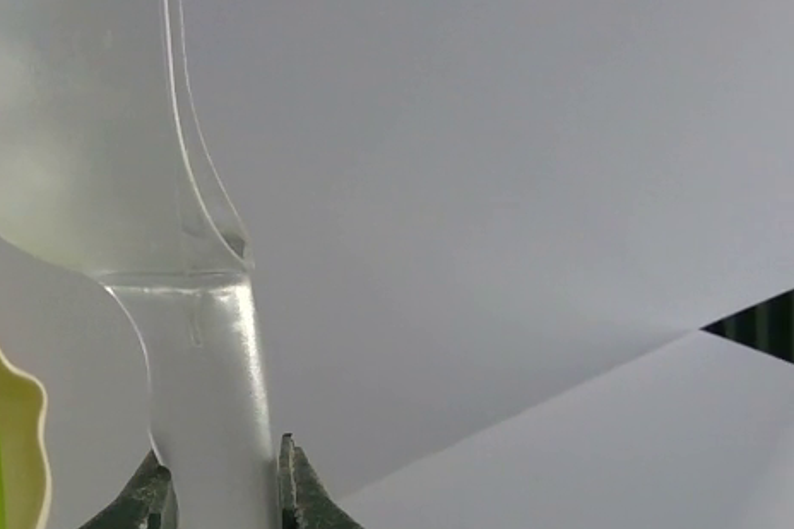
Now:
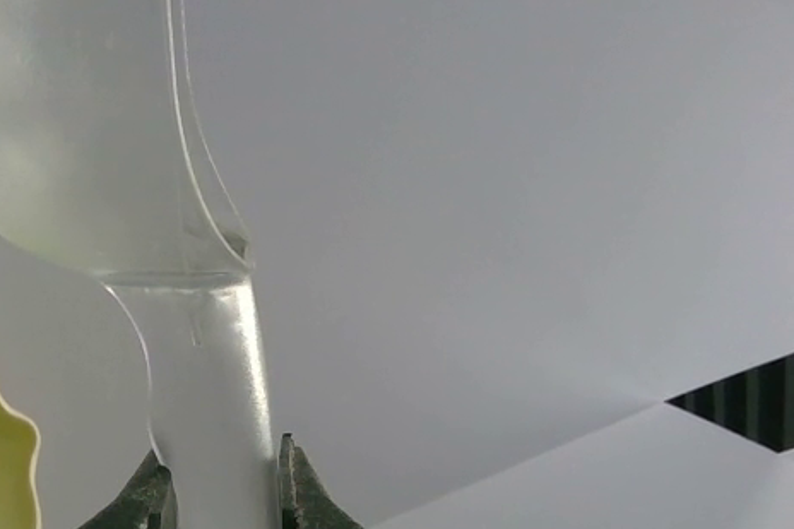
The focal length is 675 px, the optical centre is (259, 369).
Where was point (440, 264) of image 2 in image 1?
[453, 195]
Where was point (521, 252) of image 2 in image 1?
[539, 178]
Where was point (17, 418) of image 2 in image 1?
[22, 378]
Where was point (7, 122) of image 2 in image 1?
moved
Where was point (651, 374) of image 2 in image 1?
[683, 302]
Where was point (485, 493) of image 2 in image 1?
[509, 434]
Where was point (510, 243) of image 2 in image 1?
[528, 169]
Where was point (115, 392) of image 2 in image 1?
[120, 347]
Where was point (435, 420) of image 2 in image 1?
[454, 360]
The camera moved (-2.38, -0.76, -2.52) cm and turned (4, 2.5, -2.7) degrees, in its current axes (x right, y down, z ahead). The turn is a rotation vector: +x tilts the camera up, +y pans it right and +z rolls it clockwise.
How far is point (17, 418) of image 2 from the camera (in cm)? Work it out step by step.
Same point in image 1: (22, 378)
Lens distortion: small
With the camera's turn undone = (22, 378) rotated by (-4, -2.5, 2.7) degrees = (-14, 414)
Disparity in x = -14 - 17 = -31 px
Pixels from centre = -14 - 259 = -273 px
Depth = (focal length * move right - pixels from centre * move ahead) / disparity = (675 * (-2.38) - (-273) * (-2.52)) / (-31) = (-1606.5 - 687.96) / (-31) = -2294.46 / (-31) = 74.0 cm
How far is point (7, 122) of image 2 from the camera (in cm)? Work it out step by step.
Same point in image 1: it moved, so can't triangulate
Depth by eye: about 13.0 cm
